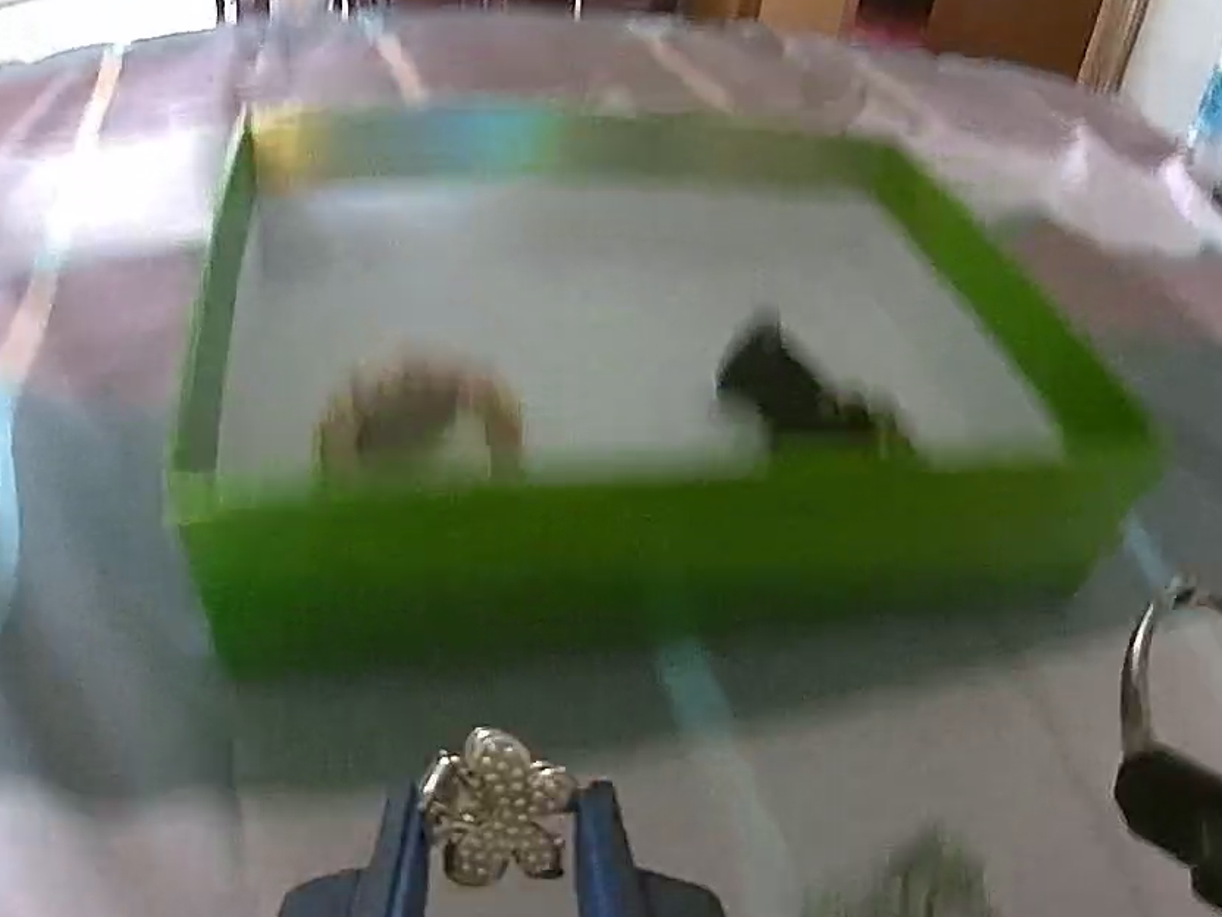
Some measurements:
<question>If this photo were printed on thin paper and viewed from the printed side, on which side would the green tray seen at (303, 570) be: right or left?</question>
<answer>Left</answer>
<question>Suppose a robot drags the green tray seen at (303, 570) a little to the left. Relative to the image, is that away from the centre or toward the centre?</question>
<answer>Away from the centre</answer>
